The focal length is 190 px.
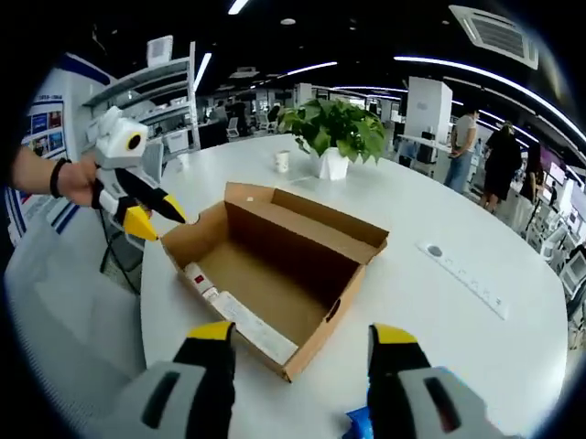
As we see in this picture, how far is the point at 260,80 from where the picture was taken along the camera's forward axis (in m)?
4.476

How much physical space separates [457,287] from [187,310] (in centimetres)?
50.5

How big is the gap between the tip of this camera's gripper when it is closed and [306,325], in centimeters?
14.1

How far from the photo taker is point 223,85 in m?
4.096

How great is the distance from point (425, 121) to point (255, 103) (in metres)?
5.027

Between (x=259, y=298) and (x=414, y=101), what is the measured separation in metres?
6.004

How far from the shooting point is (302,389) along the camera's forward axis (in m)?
0.179

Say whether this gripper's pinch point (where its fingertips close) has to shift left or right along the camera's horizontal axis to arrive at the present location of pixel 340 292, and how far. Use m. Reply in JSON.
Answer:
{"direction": "right", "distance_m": 0.045}

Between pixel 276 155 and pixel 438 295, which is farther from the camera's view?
pixel 276 155

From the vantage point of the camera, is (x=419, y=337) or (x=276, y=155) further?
(x=276, y=155)

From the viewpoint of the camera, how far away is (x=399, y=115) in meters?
4.489

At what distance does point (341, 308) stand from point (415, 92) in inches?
237.75

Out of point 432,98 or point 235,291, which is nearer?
point 235,291

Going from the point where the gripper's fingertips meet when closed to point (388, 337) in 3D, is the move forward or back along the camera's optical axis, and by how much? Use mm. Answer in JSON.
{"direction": "back", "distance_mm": 43}

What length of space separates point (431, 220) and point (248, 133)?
16.258 feet

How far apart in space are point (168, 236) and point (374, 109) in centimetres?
678.2

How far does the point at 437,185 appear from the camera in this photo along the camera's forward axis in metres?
0.747

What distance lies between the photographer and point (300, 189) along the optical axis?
2.003 feet

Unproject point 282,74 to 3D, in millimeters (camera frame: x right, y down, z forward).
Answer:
(-597, -5038, 4463)

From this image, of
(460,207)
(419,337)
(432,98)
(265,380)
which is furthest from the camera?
(432,98)

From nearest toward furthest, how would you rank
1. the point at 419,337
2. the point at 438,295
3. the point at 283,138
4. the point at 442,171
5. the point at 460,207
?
the point at 419,337
the point at 438,295
the point at 460,207
the point at 283,138
the point at 442,171

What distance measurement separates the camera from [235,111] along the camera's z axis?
4233 millimetres

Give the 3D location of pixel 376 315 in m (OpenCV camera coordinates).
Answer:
(0.116, 0.124, 0.263)

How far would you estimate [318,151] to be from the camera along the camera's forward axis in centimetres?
51.5

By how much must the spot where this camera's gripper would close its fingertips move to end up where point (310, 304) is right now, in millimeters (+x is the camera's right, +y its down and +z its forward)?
(3, 49, 151)

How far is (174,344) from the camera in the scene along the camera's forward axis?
0.207m

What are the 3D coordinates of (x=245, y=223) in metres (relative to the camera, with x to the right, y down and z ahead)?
(-0.104, -0.022, 0.350)
